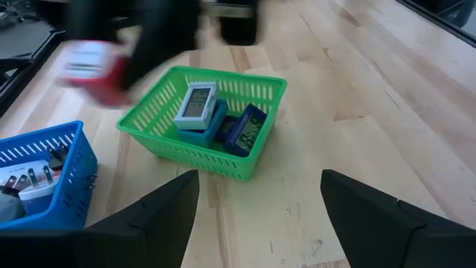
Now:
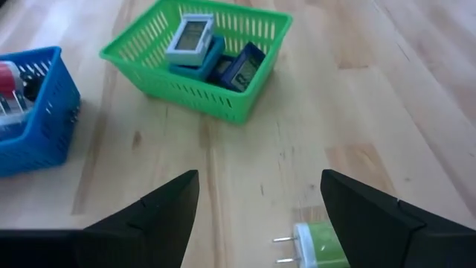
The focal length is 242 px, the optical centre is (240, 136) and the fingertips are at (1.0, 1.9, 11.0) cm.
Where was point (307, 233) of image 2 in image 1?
out of view
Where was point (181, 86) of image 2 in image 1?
[190, 151]
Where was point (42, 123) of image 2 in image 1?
[65, 194]
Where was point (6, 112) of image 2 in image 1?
[34, 185]
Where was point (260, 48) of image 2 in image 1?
[260, 108]
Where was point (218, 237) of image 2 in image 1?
out of view
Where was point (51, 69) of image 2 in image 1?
[74, 142]
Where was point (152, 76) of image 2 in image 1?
[163, 142]
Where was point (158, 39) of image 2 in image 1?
[167, 104]
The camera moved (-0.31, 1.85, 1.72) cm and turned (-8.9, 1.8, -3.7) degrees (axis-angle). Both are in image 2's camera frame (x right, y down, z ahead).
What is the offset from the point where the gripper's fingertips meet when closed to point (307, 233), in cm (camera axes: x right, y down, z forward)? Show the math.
In image 1: out of view, so can't triangulate
Depth ≈ 14.5 cm
Right of the camera = (x - centre x) · depth / focal length = (307 - 240) · 14.5 / 242 = 4.0 cm
Down from the camera = (y - centre y) · depth / focal length = (233 - 136) · 14.5 / 242 = 5.8 cm
Offset = (right, down, depth) - fingertips = (4.0, 5.8, 14.5) - (1.0, 1.9, 11.0) = (3.0, 3.9, 3.5) cm
Between the fingers? no
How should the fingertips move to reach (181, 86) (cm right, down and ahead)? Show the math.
In image 1: (190, 151)
Lens distortion: small
Corrected for the turn = (190, 151) rotated by (8.9, -1.8, 3.7) degrees = (182, 110)
Shift in y = 110 - 86 = 24 px
Pixels from centre = 110 - 136 = -26 px
Depth = (focal length · move down - pixels from centre · move ahead) / shift = (242 · 1.85 - (-26) · 1.72) / 24 = (447.7 - (-44.72)) / 24 = 492.42 / 24 = 20.5 cm
Right of the camera = (x - centre x) · depth / focal length = (181 - 240) · 20.5 / 242 = -5.0 cm
Down from the camera = (y - centre y) · depth / focal length = (86 - 136) · 20.5 / 242 = -4.2 cm
Offset = (right, down, depth) - fingertips = (-5.0, -4.2, 20.5) - (1.0, 1.9, 11.0) = (-6.0, -6.1, 9.5) cm
Between the fingers? no
